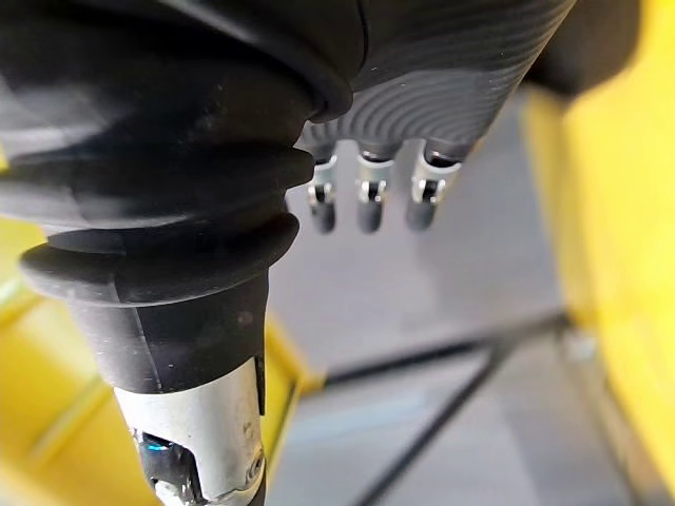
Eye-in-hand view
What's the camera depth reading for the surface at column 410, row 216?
The depth is 20cm.
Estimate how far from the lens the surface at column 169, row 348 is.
7cm or so.
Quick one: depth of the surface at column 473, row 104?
I'd estimate 9cm.
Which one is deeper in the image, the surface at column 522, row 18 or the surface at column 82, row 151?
I'd go with the surface at column 522, row 18.
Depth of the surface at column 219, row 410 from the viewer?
Roughly 8cm from the viewpoint.
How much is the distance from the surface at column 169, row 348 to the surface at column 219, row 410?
It comes to 2cm.
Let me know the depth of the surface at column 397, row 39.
It's roughly 6cm from the lens.
